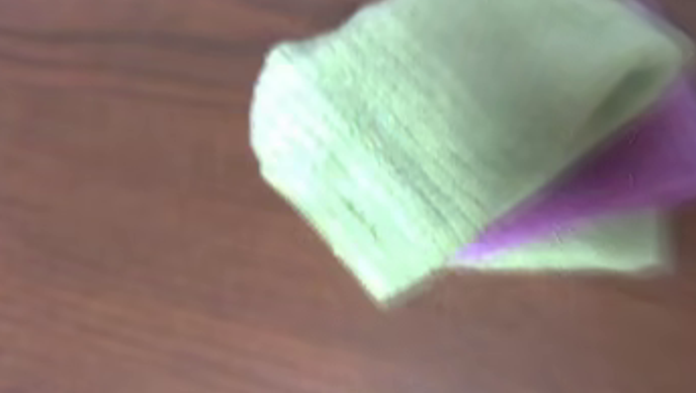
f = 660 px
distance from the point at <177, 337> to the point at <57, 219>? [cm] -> approx. 10.5 centimetres
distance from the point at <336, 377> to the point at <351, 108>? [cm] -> approx. 15.0 centimetres
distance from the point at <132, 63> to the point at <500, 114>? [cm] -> approx. 25.8 centimetres
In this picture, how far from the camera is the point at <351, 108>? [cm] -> approx. 26.8 centimetres
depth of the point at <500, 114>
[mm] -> approx. 254 millimetres
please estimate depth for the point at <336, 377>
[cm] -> approx. 34.3 centimetres
